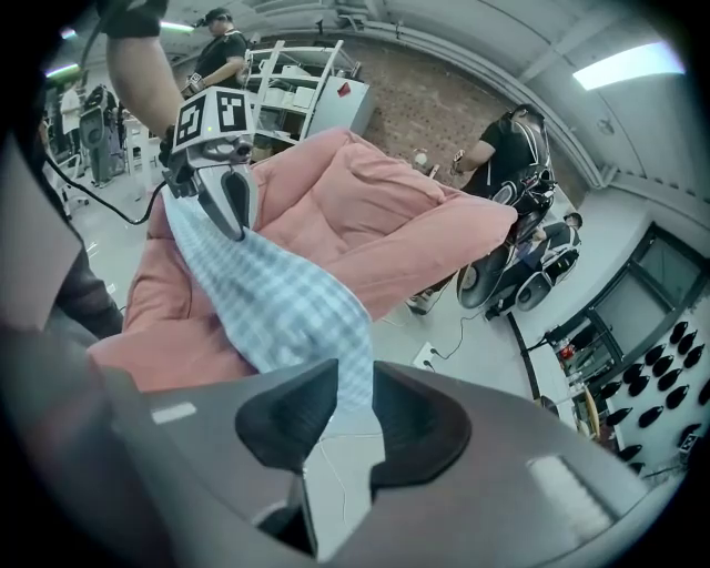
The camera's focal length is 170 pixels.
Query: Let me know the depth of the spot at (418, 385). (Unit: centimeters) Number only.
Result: 6.6
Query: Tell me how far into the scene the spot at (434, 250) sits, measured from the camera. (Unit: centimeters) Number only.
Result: 16.2
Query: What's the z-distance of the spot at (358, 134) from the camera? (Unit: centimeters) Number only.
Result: 185.5
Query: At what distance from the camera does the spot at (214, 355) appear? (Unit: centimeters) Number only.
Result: 14.7
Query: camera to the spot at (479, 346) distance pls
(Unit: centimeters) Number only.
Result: 134.6
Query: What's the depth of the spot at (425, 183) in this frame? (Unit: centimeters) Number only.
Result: 27.8
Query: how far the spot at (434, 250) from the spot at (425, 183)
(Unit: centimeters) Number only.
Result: 19.6
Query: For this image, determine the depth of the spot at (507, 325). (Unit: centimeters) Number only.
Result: 190.7
